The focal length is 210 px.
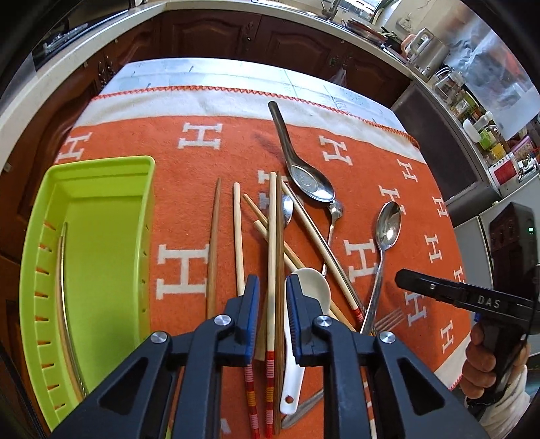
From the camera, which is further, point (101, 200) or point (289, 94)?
point (289, 94)

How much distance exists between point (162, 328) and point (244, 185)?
147 millimetres

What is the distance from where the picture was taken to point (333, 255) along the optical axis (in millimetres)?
185

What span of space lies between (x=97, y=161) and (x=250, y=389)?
0.214 m

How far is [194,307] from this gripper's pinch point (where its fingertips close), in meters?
0.063

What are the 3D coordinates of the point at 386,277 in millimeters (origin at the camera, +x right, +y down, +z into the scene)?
(134, 54, 204)

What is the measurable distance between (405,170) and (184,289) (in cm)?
38.4

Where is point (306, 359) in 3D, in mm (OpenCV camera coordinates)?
(14, 47, 64)

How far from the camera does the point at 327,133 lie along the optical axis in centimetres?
26.8

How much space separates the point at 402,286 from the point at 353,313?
55mm

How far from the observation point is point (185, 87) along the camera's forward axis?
0.234m

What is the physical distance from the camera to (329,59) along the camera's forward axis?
612 millimetres

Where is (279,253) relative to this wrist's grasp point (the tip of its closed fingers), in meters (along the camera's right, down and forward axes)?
(0.009, -0.016, 0.030)

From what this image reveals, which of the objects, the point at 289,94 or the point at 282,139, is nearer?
the point at 282,139

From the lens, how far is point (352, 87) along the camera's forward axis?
0.740m

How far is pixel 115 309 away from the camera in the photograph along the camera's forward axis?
0.400ft

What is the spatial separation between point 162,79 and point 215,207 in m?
0.265

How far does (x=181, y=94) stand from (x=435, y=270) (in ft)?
1.494

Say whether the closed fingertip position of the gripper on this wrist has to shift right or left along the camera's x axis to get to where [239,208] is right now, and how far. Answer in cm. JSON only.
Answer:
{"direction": "left", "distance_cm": 2.6}

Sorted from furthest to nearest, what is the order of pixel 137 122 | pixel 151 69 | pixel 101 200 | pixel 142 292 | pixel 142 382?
pixel 151 69 > pixel 137 122 > pixel 101 200 > pixel 142 292 > pixel 142 382

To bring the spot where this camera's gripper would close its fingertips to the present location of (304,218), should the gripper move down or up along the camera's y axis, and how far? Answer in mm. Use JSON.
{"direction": "up", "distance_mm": 45}

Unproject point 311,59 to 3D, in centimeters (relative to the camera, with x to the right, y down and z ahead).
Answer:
(17.2, -68.6, 61.6)

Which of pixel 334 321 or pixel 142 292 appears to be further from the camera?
pixel 142 292

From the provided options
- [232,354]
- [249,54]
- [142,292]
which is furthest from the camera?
[249,54]

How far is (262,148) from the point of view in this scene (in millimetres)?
222

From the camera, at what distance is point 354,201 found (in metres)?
0.231

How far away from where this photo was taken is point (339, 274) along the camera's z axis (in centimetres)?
18.0
